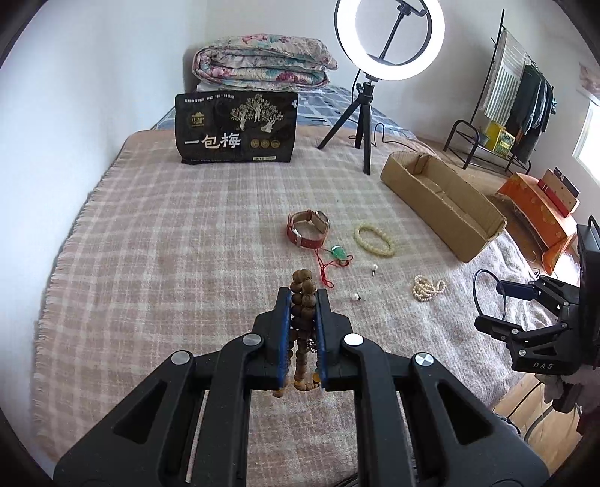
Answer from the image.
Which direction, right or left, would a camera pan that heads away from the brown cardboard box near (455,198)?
left
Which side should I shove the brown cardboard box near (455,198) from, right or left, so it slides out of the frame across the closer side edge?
left
